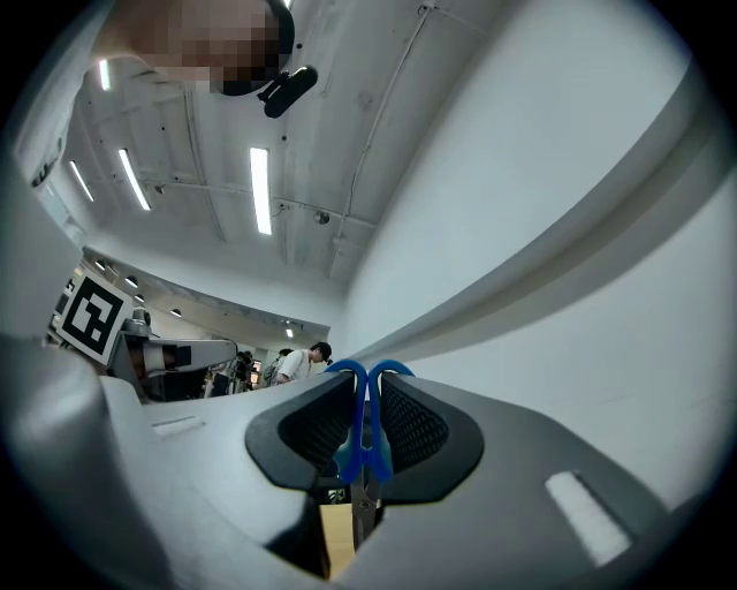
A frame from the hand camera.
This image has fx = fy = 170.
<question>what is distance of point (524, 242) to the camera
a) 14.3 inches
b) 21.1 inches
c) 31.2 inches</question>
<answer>a</answer>
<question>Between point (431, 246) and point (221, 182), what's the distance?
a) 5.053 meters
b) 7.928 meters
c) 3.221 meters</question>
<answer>c</answer>
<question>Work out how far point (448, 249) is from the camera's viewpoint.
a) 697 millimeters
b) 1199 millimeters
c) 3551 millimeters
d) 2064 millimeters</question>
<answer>a</answer>
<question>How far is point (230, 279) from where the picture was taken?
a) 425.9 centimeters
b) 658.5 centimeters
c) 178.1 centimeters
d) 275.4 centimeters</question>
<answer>d</answer>
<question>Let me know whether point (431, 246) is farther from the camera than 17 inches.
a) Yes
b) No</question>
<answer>a</answer>
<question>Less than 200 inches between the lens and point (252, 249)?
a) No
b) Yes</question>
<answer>b</answer>
